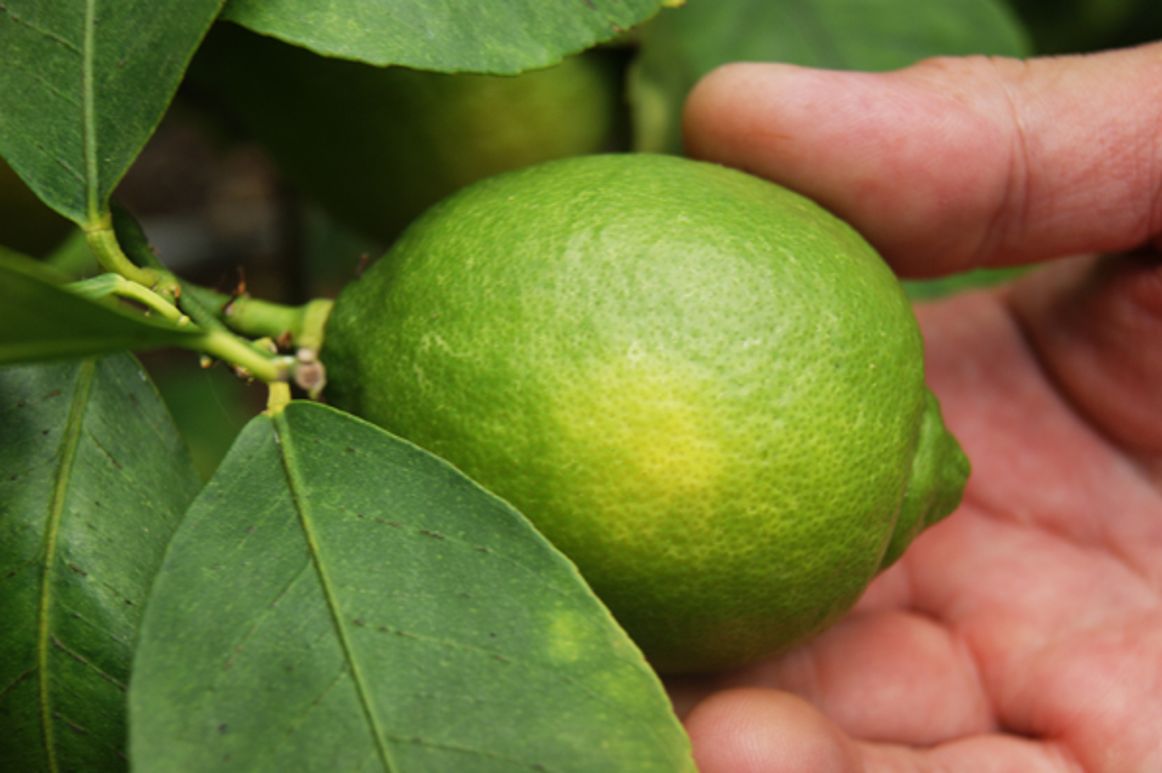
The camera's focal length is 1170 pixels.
Query: Measure the width of the green lemon @ column 661, row 388 from the image. Tell me briefly.
Result: Maybe 4.9 centimeters.
Query: What's the z-distance of the green lemon @ column 661, row 388 from the camera? Answer in a sentence.
Result: It's roughly 13.0 centimeters from the lens.
